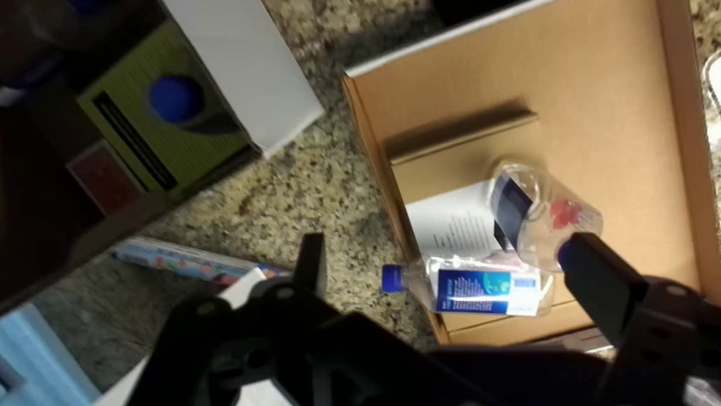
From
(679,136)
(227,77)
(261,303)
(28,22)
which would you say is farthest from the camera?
(679,136)

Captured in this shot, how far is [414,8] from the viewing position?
1.524 feet

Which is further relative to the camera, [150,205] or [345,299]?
[345,299]

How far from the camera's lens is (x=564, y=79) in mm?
471

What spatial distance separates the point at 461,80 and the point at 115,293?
47.1 cm

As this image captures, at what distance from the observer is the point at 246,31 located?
35.4cm

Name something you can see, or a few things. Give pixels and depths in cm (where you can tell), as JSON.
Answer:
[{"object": "brown tray", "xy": [626, 104], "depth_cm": 47.4}, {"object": "blue-capped bottle", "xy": [175, 99], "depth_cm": 28.6}, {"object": "speckled table", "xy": [333, 220], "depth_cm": 55.0}, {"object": "clear bottle", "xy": [483, 289]}, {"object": "dark white-walled box", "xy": [241, 54], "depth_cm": 31.0}]

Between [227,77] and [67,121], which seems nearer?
[227,77]

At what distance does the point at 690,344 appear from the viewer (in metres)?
0.088

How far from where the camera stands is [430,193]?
50.0cm

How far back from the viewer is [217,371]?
9.8 centimetres

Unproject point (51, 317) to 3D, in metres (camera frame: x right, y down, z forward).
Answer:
(-0.344, 0.127, 0.501)

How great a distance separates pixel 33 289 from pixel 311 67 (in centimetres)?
32.4

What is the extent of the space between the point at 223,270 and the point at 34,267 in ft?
0.619

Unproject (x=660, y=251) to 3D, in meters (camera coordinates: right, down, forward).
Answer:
(0.356, 0.058, 0.525)

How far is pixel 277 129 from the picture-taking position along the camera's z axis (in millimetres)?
303

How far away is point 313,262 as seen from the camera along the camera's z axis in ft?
0.439

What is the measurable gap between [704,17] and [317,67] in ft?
1.301
